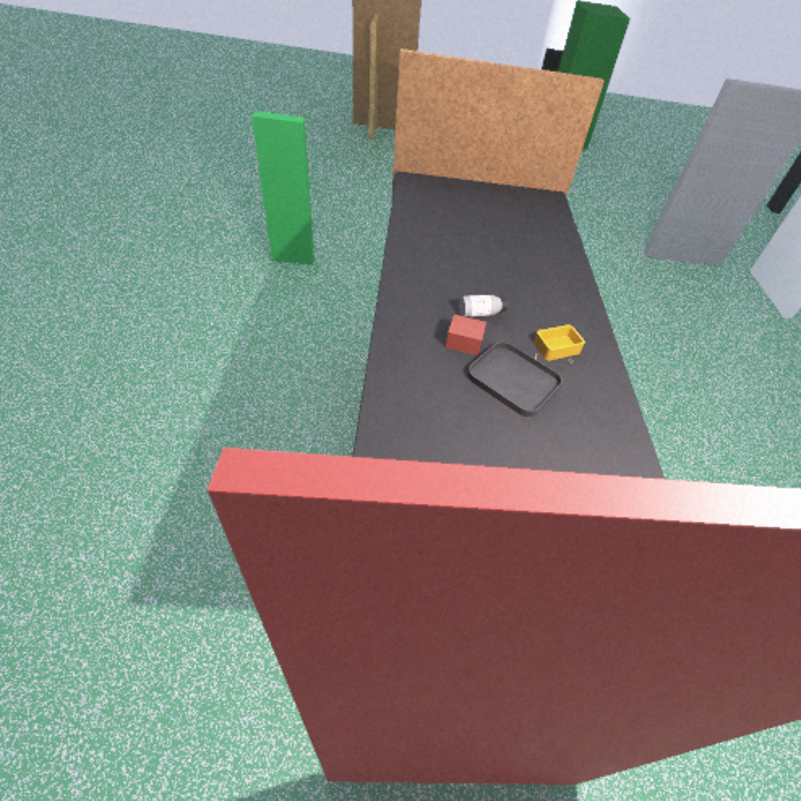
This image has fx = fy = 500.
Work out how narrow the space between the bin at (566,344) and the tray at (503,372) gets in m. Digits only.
0.03

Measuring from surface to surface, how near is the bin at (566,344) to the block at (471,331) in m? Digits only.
0.11

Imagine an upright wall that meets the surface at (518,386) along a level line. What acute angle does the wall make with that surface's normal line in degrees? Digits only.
0

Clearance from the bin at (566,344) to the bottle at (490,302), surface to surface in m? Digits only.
0.09

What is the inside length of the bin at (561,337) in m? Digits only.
0.08

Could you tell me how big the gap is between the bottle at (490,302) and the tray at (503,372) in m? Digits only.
0.08

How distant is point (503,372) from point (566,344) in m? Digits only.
0.17

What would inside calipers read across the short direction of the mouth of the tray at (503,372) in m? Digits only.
0.12

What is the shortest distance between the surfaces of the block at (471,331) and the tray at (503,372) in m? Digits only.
0.01

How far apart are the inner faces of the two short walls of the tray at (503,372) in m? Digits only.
0.15

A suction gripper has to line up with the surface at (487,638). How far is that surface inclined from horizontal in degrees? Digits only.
90

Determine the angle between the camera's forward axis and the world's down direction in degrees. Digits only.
40

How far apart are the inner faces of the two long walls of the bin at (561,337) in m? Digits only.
0.05

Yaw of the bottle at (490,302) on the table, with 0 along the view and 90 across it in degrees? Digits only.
75

